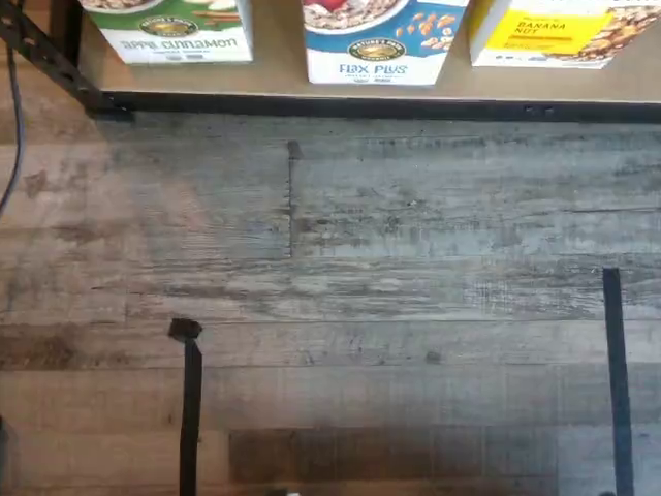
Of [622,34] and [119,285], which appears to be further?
[119,285]

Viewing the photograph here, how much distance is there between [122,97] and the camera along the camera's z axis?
634mm

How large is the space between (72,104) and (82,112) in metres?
0.013

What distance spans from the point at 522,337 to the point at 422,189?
194mm

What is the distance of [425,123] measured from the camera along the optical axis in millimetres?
697

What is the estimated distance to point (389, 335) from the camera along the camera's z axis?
68.0 centimetres

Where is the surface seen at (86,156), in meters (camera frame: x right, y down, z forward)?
(-0.280, -0.113, 0.693)

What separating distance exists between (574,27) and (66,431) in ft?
2.088

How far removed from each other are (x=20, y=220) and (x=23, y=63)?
177 mm

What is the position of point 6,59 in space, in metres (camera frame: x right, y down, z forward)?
(-0.374, -0.225, 0.704)

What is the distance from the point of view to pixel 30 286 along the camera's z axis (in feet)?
2.242

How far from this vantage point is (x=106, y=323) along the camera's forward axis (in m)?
0.681

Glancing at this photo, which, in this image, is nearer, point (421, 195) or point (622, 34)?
point (622, 34)

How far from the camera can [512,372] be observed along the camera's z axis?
26.68 inches

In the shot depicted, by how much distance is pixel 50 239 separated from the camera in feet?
2.253

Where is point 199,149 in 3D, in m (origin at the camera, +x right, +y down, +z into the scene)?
(-0.155, -0.122, 0.694)

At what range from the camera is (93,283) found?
26.91 inches

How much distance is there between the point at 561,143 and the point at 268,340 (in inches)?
15.41

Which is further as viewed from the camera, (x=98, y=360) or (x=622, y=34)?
(x=98, y=360)

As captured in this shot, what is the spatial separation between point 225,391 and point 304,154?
0.896ft

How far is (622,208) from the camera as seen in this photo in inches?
27.22
